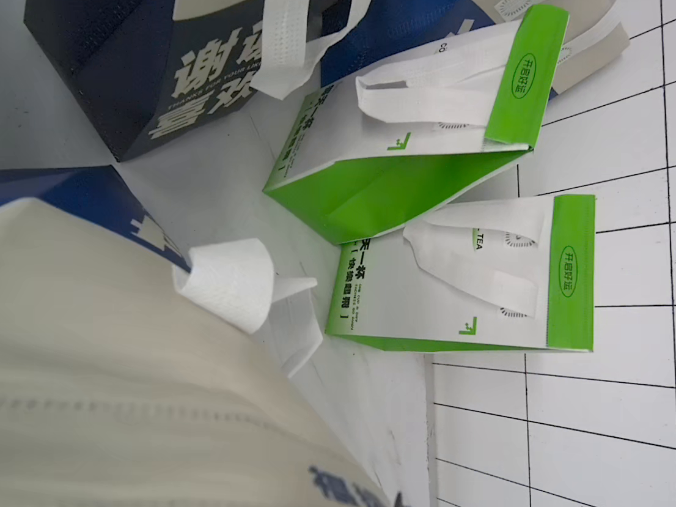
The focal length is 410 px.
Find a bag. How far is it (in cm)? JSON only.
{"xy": [407, 133], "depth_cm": 29.5}
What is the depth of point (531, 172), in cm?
51.4
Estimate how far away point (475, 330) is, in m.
0.35
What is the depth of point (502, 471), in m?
0.54
